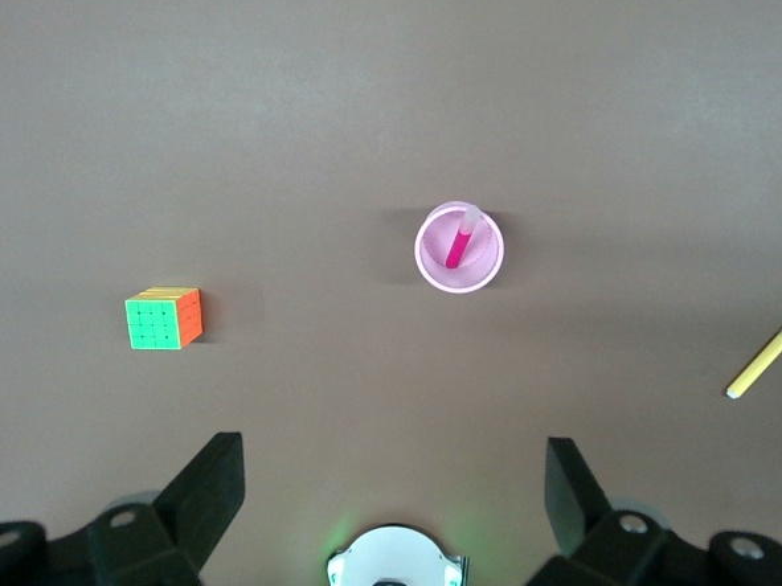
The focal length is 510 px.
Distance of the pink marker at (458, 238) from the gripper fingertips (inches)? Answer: About 15.6 in.
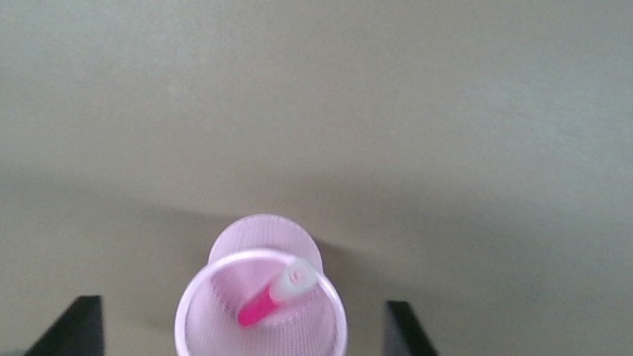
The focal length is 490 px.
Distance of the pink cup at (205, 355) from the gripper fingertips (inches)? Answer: About 5.3 in.
